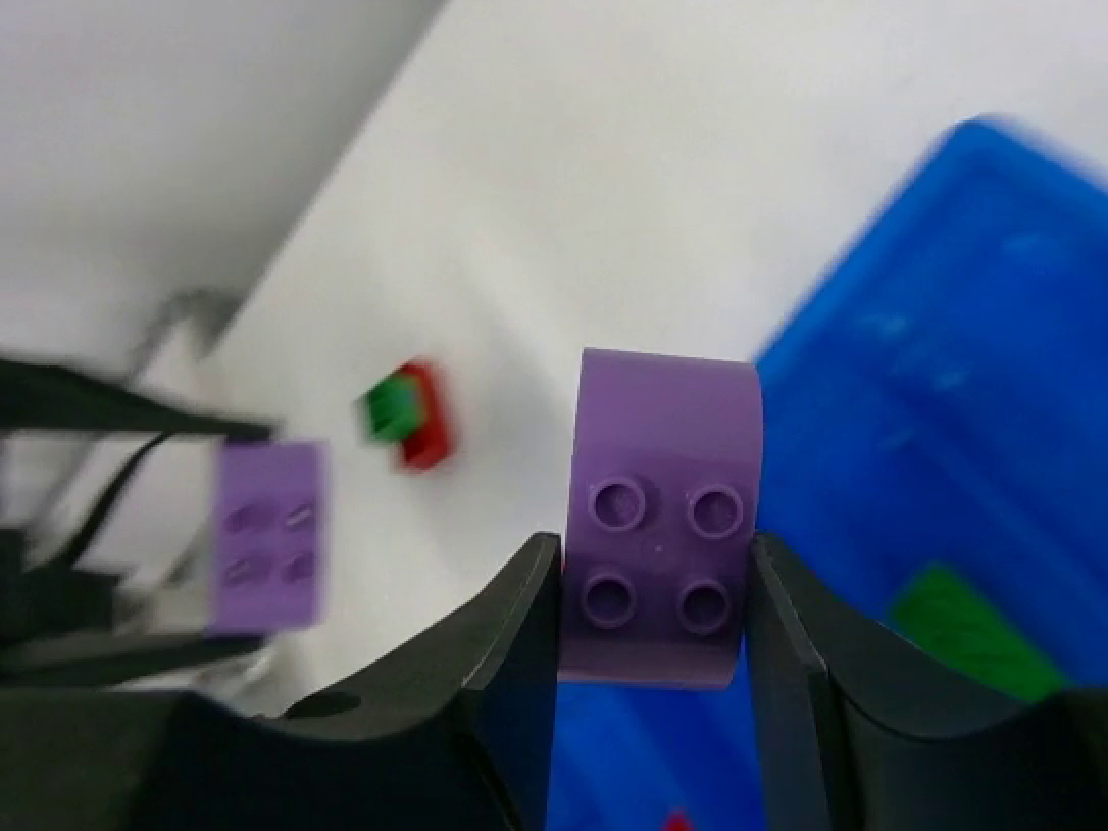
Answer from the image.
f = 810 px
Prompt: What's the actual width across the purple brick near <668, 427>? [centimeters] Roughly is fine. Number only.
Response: 3

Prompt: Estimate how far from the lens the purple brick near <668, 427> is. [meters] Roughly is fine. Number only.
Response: 0.13

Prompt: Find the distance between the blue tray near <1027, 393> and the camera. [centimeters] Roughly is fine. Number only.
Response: 31

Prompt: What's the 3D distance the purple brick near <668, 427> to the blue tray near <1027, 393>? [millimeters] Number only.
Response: 229

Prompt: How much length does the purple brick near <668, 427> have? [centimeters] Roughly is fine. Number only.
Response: 6

